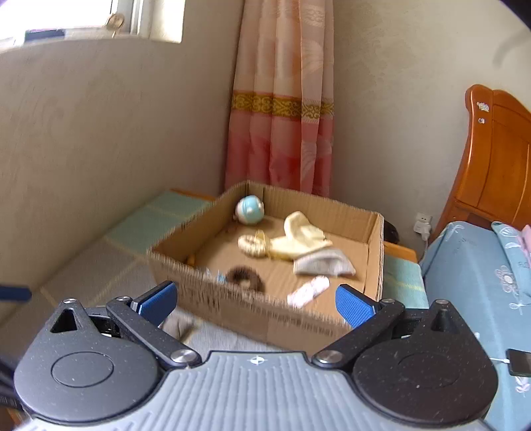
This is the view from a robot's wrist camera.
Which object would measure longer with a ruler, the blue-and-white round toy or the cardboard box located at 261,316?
cardboard box

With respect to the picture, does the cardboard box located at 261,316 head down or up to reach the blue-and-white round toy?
up

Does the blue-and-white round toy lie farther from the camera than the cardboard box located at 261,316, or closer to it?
farther

